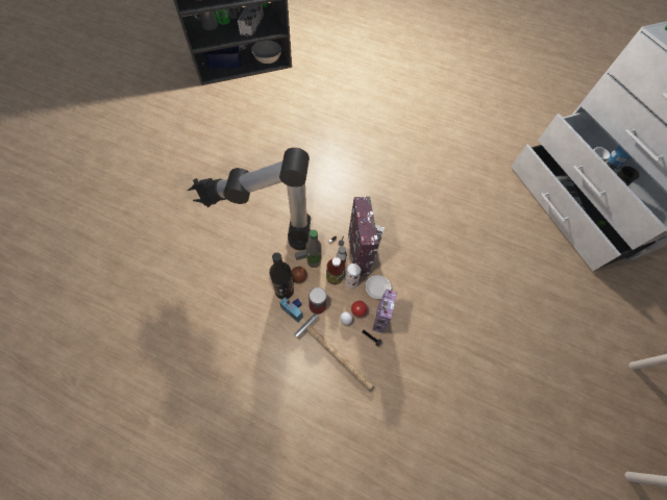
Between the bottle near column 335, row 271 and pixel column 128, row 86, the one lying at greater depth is pixel column 128, row 86.
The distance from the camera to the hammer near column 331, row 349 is 1.26 m.
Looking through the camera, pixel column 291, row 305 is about 1.28 m away.
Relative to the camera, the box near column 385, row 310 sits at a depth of 1.17 m.
